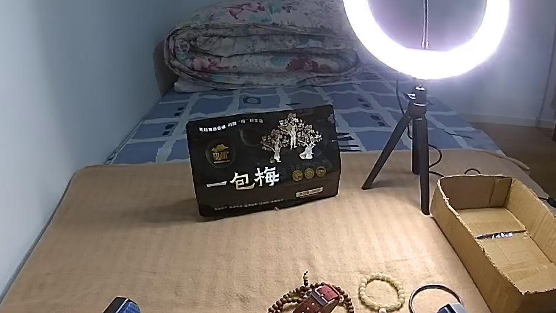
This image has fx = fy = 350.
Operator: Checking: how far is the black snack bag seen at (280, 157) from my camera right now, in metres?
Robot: approximately 0.548 m
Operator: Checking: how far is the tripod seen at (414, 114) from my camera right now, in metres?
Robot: approximately 0.534 m
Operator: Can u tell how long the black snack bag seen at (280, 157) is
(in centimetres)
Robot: approximately 23.5 cm
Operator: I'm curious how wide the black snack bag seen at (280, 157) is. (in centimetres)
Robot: approximately 15.2 cm
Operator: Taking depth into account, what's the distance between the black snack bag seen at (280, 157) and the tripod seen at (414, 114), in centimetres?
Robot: approximately 22.9 cm
